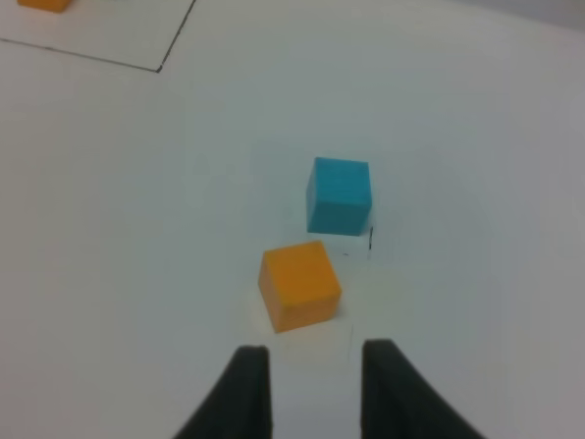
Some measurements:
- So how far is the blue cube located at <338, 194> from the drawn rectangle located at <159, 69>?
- 23.0cm
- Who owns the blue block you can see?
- Can't tell from the photo.
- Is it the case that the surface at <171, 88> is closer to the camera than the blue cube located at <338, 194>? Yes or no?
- No
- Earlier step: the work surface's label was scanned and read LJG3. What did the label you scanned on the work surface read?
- The label read LJG3.
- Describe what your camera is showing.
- A blue block and an orange block sit on a white surface in front of dark gripper fingers, with thin black lines and part of another orange block at the top left.
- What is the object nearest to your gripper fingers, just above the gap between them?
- An orange block.
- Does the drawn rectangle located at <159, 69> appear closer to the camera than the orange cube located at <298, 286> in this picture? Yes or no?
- No
